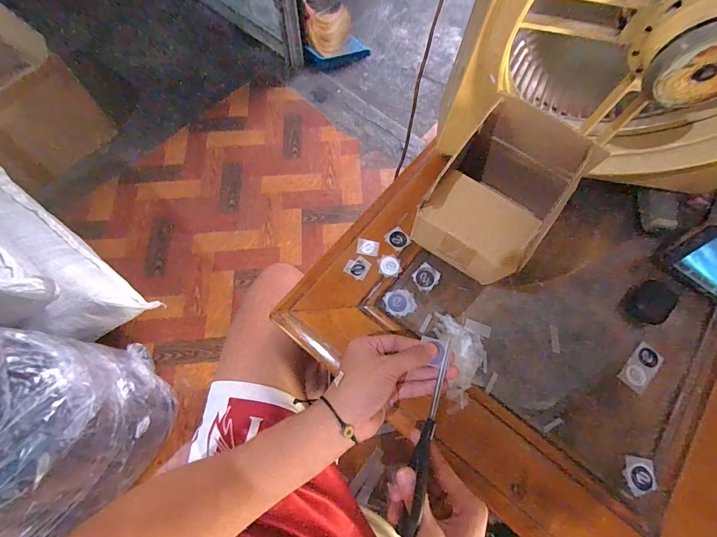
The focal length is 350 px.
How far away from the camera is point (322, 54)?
4.662ft

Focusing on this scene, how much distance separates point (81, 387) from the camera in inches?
24.62

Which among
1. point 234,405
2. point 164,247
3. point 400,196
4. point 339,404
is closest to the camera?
point 339,404

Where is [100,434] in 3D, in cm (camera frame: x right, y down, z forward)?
(-47.6, 30.6, 64.2)

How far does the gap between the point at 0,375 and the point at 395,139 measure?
1.225 meters

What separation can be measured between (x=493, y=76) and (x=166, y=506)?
521 millimetres

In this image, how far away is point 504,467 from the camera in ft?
1.327

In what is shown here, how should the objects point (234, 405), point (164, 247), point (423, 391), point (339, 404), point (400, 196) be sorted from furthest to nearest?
point (164, 247), point (400, 196), point (234, 405), point (423, 391), point (339, 404)

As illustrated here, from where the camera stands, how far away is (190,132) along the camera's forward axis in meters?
1.303

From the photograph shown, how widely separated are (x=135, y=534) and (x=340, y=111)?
4.505ft

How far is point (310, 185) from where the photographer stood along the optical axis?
4.020ft

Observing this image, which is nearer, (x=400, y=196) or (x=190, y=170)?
(x=400, y=196)

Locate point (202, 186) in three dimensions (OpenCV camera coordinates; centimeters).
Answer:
(-54.7, -28.6, 122.1)

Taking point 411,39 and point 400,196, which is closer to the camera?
point 400,196

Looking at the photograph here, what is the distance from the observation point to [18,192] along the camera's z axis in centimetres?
97.8

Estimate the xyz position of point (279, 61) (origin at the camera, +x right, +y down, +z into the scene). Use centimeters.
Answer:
(-32.1, -84.4, 142.5)

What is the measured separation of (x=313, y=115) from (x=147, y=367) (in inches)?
40.78

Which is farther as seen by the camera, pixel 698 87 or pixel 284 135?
pixel 284 135

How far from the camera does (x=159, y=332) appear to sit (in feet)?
3.320

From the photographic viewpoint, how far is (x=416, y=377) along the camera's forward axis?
0.390 meters

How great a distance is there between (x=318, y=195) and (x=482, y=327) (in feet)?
2.885

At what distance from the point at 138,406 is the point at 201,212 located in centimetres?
63.6

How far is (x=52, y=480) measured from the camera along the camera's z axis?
0.570 metres
